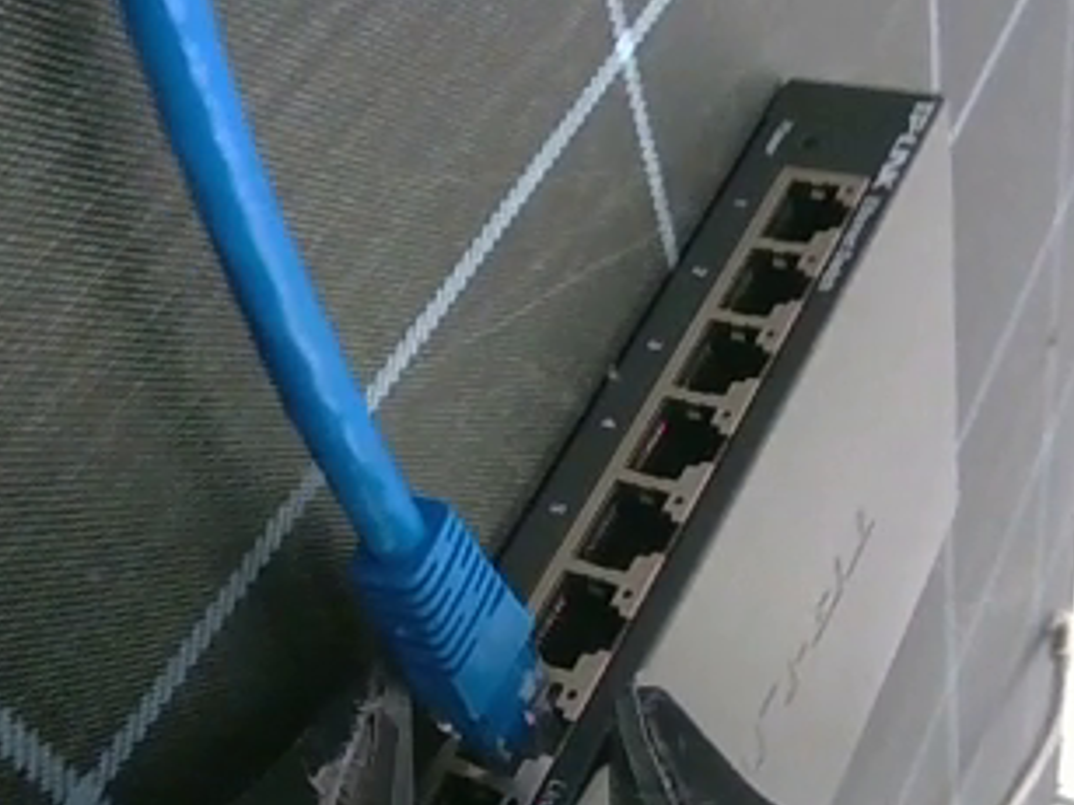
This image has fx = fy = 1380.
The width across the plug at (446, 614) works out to 14 mm.
